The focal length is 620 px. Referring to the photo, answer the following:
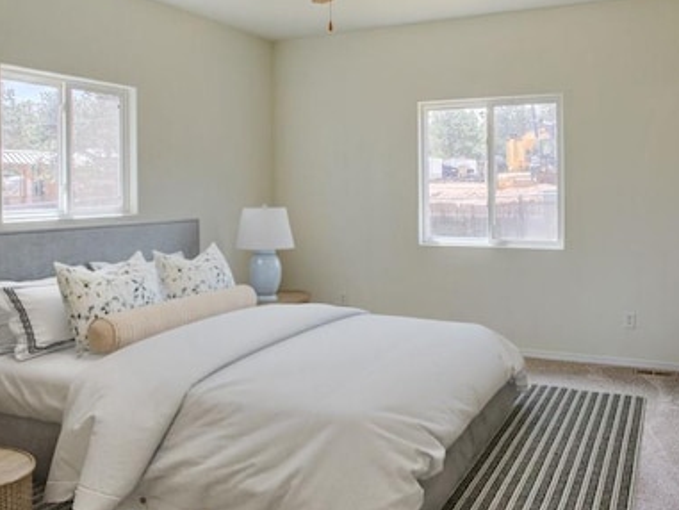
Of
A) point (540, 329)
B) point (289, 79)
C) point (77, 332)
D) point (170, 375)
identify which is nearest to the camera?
point (170, 375)

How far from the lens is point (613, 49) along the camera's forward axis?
432 centimetres

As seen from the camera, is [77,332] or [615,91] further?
[615,91]

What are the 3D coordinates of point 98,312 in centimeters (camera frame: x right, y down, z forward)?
(-118, 28, 332)

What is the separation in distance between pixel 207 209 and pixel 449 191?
1987mm

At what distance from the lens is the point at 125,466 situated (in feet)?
8.36

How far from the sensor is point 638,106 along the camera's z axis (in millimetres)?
4279

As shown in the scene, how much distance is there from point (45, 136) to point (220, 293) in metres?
1.49

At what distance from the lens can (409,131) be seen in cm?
523

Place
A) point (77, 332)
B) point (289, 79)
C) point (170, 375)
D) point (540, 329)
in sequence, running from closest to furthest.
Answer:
point (170, 375), point (77, 332), point (540, 329), point (289, 79)

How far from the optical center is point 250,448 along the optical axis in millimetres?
2340

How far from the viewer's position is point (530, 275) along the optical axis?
15.8 feet

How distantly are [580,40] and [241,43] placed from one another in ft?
9.30

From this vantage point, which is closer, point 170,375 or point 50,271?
point 170,375

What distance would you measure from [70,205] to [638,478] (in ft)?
12.0

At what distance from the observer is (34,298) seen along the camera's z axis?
3352 millimetres

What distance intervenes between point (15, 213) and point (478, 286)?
10.7 feet

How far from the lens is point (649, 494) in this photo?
8.68ft

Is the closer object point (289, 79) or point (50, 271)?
point (50, 271)

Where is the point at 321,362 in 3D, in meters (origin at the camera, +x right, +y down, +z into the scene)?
(-0.07, 0.47, 2.79)

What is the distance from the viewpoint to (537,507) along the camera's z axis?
2583 millimetres

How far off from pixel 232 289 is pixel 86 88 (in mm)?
1674

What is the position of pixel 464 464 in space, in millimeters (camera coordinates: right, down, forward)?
(560, 926, 2776)
